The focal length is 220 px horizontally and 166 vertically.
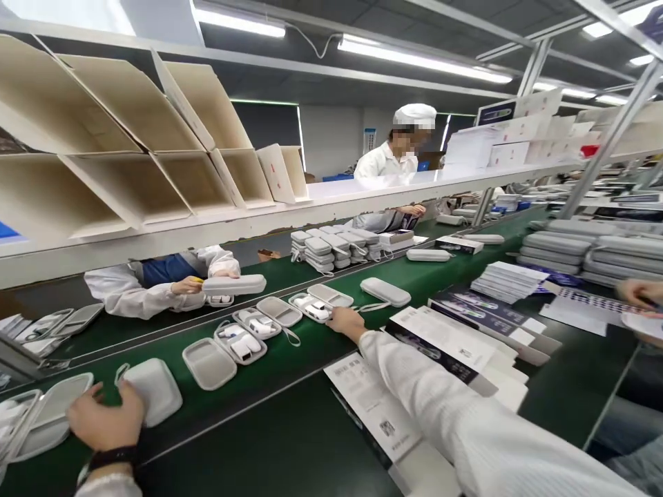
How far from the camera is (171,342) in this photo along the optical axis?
67.6 centimetres

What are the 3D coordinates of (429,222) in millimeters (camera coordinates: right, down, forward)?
(781, -277, 1835)

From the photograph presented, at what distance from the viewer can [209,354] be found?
0.53 m

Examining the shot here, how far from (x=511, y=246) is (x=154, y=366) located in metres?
1.51

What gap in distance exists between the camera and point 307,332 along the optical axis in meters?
0.65

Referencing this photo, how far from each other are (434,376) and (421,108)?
1304 millimetres

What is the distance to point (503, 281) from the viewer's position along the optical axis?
2.434 ft

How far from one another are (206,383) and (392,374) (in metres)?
0.41

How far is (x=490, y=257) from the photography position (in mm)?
1183

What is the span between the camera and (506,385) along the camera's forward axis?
0.42m

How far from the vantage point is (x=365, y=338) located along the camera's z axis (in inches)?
18.05

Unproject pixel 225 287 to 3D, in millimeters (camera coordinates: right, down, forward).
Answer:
(-299, 145, 575)

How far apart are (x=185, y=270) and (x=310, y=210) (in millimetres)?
785

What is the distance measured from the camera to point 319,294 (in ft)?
2.55

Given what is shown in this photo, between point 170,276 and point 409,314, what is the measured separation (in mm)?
883

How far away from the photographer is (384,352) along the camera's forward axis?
0.41 m

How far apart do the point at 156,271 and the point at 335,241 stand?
0.74 metres

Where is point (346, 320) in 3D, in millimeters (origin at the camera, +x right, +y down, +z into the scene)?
(35, 250, 569)
